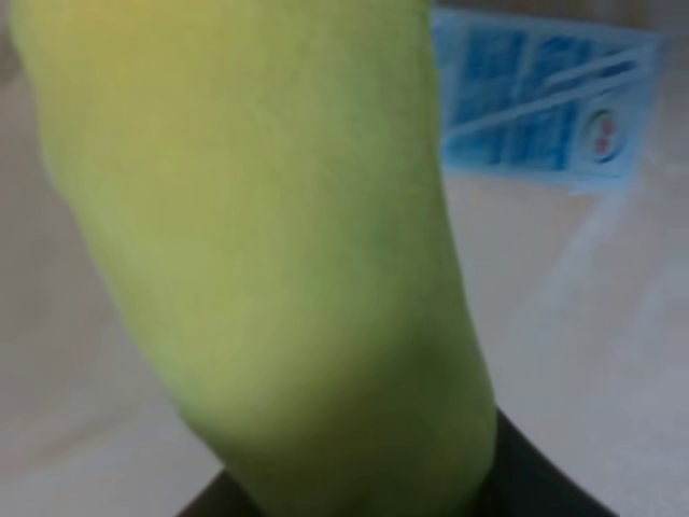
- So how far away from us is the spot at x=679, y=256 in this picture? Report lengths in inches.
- 12.8 in
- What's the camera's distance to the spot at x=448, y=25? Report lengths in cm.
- 28.2 cm
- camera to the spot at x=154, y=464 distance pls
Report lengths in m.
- 0.347 m
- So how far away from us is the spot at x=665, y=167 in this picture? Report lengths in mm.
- 317 mm
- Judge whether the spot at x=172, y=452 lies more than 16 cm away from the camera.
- Yes
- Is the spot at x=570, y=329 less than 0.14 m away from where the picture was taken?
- No
